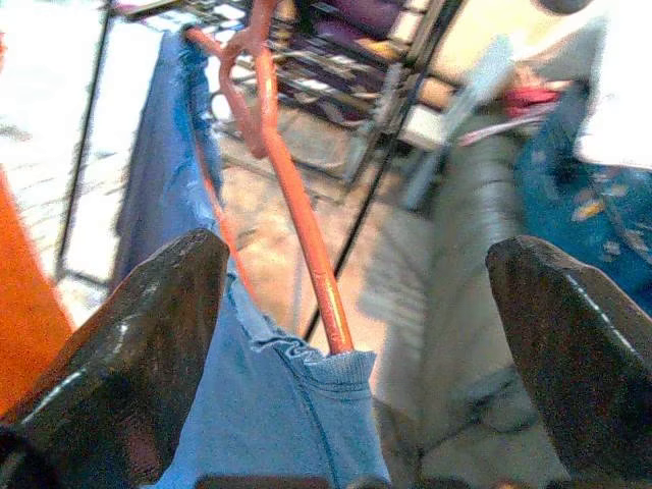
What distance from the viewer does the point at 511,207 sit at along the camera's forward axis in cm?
89.1

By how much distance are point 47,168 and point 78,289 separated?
444 mm

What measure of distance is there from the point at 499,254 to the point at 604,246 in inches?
23.99

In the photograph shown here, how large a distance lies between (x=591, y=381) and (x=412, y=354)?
1.00m

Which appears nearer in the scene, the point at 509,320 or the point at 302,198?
the point at 509,320

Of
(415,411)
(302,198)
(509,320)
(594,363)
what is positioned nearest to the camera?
(594,363)

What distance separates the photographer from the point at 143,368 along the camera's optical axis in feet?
0.20

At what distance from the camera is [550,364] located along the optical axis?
0.08 m

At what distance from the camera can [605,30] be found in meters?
0.69

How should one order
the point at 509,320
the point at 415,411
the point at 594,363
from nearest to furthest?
the point at 594,363
the point at 509,320
the point at 415,411

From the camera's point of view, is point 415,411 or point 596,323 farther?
point 415,411

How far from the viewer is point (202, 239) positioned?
0.298 ft

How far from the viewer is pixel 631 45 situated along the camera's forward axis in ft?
1.90

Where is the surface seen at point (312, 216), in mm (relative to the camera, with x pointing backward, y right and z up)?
(-186, -6, 11)

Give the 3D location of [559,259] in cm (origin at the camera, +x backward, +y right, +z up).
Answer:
(-8.1, 4.6, -0.4)

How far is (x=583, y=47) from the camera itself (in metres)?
0.75

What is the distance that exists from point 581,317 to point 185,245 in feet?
0.24

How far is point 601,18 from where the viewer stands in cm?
71.1

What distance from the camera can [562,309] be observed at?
73 millimetres

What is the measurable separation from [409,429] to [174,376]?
0.92 meters

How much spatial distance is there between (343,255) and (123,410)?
70.4 cm

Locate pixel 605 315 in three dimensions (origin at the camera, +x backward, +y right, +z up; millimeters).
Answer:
(-66, 44, -12)

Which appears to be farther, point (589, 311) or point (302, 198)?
point (302, 198)
